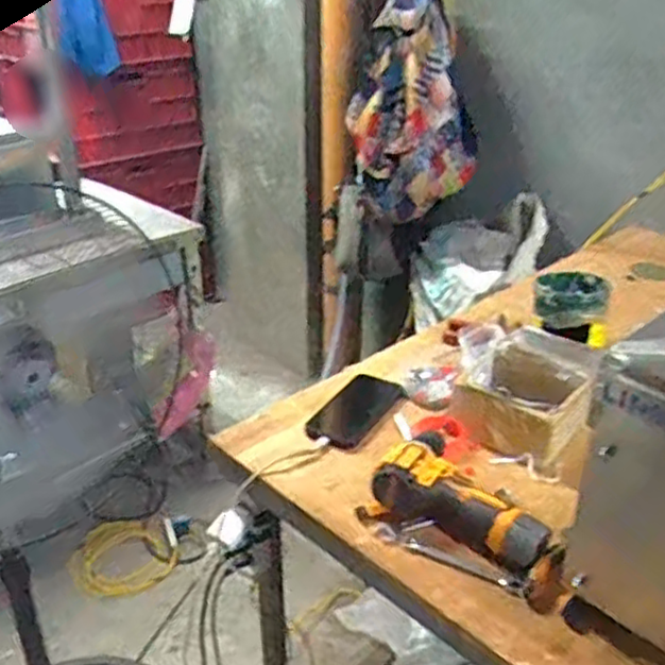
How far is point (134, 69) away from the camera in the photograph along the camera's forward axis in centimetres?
243.6

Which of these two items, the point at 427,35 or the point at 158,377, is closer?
the point at 427,35

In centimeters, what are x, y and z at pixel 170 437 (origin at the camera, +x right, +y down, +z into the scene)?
(-45.2, 29.2, 209.1)

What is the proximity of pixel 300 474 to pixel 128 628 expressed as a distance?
1069mm

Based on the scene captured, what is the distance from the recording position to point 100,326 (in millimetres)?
1969

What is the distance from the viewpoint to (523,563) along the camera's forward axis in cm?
79.6

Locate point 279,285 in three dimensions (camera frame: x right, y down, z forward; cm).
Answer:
(-17.5, -15.7, 248.8)

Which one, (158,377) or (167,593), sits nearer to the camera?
(167,593)

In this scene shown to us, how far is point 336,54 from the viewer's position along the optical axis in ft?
6.564

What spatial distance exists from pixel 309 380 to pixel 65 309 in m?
0.879

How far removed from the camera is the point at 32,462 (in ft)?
6.163

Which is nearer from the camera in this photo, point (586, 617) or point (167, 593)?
point (586, 617)

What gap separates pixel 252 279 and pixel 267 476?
170.6cm

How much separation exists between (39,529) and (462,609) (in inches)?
55.43

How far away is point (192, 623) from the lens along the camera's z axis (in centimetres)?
167.3

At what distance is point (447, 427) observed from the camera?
1003 millimetres

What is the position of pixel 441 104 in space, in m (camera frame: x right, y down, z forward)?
(0.240, -0.501, 1.639)

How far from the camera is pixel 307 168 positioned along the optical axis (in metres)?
2.210

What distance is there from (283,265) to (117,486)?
87.1cm

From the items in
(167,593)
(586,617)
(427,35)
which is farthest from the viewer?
(167,593)

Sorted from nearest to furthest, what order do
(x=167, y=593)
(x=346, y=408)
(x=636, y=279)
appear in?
(x=346, y=408), (x=636, y=279), (x=167, y=593)

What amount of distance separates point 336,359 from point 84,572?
97.2cm

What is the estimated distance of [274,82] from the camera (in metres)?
2.104
